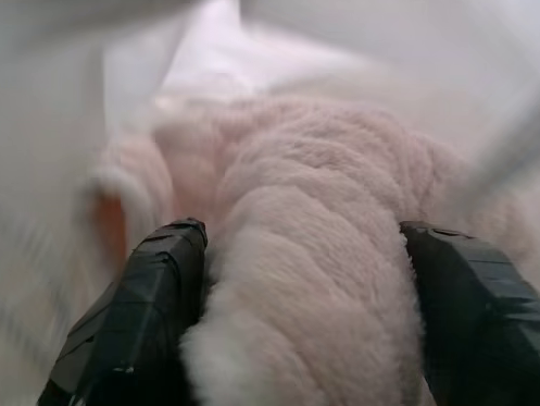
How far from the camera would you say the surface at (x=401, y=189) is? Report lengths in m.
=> Roughly 0.095 meters
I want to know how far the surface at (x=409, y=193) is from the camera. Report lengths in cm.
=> Roughly 9.7 centimeters
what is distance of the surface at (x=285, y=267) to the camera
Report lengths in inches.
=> Roughly 2.6 inches
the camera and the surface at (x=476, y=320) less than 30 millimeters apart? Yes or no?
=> No
